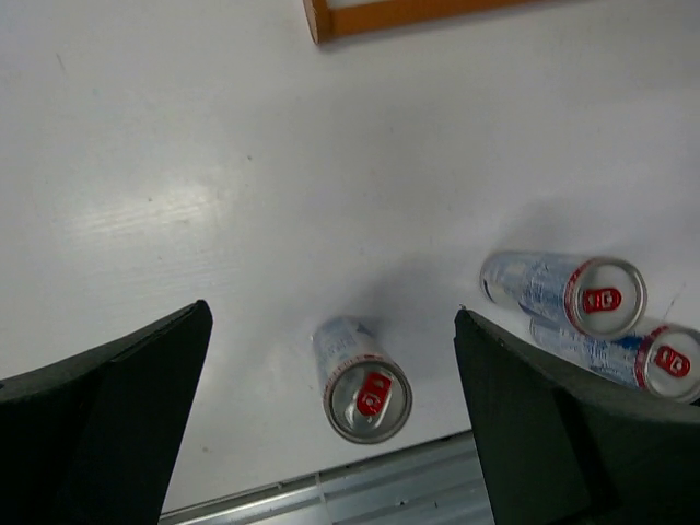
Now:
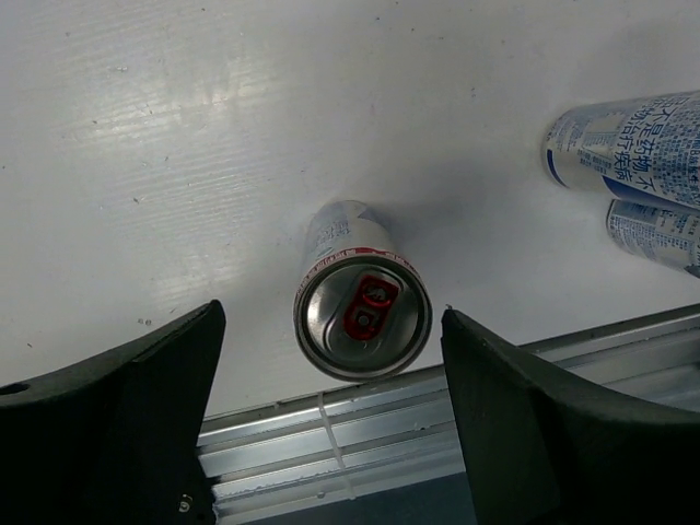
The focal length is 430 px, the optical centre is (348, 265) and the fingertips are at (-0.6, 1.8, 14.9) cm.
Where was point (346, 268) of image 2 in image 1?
[357, 368]
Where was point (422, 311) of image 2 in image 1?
[406, 393]
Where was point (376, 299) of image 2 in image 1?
[378, 387]
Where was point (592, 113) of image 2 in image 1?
[509, 260]
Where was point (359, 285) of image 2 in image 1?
[366, 379]
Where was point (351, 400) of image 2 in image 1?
[343, 478]
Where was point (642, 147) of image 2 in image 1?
[536, 288]
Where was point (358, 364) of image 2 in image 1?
[367, 433]
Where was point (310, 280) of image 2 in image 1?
[335, 378]
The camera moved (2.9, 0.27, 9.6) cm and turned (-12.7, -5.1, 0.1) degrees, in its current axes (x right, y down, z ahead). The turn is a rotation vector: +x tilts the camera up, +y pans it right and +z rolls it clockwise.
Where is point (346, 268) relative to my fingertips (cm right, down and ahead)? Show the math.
In image 1: (357, 368)
Lens distortion: small
Without the rotation = (357, 368) rotated by (12.7, 5.1, -0.1) degrees = (395, 271)
Parallax in x = 395 - 346 = 49 px
Pixels from centre = 395 - 348 = 47 px
Depth = (focal length × move right - pixels from centre × move ahead) / parallax = (430 × 2.9 - 47 × 9.6) / 49 = (1247 - 451.2) / 49 = 795.8 / 49 = 16.2 cm
Right of the camera = (x - centre x) × depth / focal length = (346 - 348) × 16.2 / 430 = -0.1 cm
Down from the camera = (y - centre y) × depth / focal length = (268 - 265) × 16.2 / 430 = 0.1 cm
Offset = (right, down, depth) - fingertips = (-0.1, 0.1, 16.2) - (-0.6, 1.8, 14.9) = (0.5, -1.7, 1.3) cm
If I closed now, would that point be between the fingertips? no
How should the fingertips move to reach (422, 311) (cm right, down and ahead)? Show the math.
In image 1: (406, 393)
Lens distortion: small
Without the rotation = (406, 393) rotated by (12.7, 5.1, -0.1) degrees = (443, 295)
Parallax in x = 443 - 422 = 21 px
Pixels from centre = 443 - 348 = 95 px
Depth = (focal length × move right - pixels from centre × move ahead) / parallax = (430 × 2.9 - 95 × 9.6) / 21 = (1247 - 912) / 21 = 335 / 21 = 16.0 cm
Right of the camera = (x - centre x) × depth / focal length = (422 - 348) × 16.0 / 430 = 2.8 cm
Down from the camera = (y - centre y) × depth / focal length = (311 - 265) × 16.0 / 430 = 1.7 cm
Offset = (right, down, depth) - fingertips = (2.8, 1.7, 16.0) - (-0.6, 1.8, 14.9) = (3.4, -0.1, 1.1) cm
If I closed now, would that point be between the fingertips? maybe
